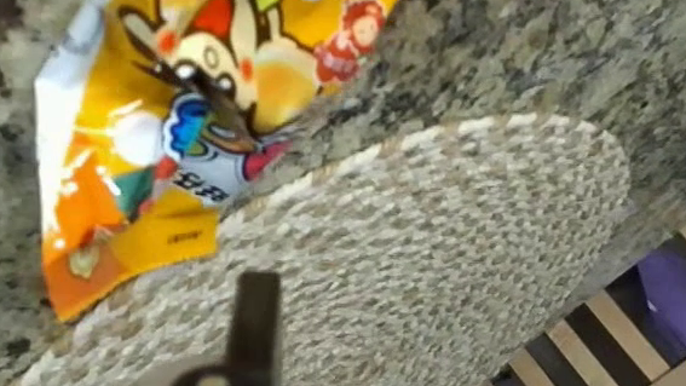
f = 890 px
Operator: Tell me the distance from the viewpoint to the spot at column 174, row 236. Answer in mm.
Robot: 250 mm.
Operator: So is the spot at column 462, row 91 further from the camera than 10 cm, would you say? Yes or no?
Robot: Yes.
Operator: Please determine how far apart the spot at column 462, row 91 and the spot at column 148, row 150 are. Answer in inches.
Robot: 5.3 in.
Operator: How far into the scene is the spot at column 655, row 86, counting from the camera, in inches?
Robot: 15.2 in.
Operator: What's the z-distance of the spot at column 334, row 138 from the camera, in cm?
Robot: 28.2 cm.
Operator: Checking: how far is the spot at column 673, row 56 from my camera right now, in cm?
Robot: 37.3 cm.
